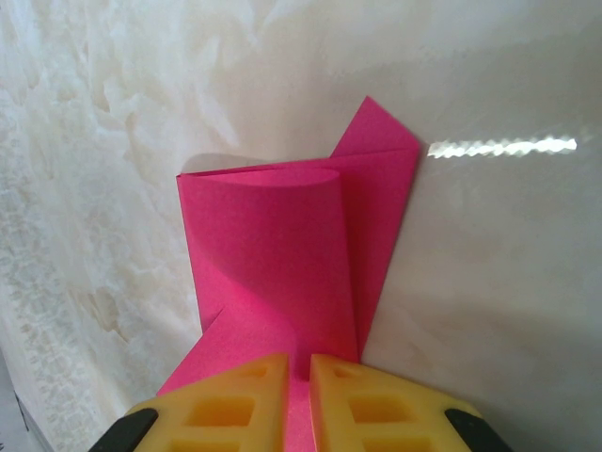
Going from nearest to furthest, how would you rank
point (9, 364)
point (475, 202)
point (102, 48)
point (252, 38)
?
1. point (475, 202)
2. point (252, 38)
3. point (102, 48)
4. point (9, 364)

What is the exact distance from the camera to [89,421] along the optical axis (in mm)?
284

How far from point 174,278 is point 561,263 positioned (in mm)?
115

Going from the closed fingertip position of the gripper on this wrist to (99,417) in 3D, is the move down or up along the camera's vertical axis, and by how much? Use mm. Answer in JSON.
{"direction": "down", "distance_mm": 98}

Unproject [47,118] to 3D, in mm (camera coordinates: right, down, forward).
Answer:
(-122, -54, 176)

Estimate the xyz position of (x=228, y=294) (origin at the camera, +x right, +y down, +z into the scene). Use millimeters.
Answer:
(-21, 18, 106)

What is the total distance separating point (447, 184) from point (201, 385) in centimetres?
5.9

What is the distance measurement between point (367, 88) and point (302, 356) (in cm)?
6.4

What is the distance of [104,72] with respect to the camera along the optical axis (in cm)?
12.8

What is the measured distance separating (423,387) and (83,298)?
0.663ft

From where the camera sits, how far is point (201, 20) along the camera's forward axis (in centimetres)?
9.0

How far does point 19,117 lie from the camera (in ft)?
0.668

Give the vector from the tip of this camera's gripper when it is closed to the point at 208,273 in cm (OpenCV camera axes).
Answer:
(-2.8, -2.2, 1.7)

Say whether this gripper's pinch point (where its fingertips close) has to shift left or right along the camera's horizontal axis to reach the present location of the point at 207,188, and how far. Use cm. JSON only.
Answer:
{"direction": "left", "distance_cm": 2.5}

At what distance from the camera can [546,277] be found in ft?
0.184

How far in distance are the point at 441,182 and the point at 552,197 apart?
16 mm

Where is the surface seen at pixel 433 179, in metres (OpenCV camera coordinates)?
(0.023, -0.009, 0.064)

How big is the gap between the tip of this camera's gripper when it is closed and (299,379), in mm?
4

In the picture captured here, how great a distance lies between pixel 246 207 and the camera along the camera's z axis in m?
0.089

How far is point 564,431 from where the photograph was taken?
0.060 m

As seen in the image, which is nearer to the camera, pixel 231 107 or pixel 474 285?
pixel 474 285

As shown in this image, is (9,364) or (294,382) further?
(9,364)

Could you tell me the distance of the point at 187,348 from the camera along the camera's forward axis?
14.0cm

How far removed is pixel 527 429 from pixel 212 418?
57mm

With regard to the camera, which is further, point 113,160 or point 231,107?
point 113,160

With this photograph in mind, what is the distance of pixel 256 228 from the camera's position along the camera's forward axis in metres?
0.089

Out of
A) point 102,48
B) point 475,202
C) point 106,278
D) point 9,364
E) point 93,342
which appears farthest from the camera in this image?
point 9,364
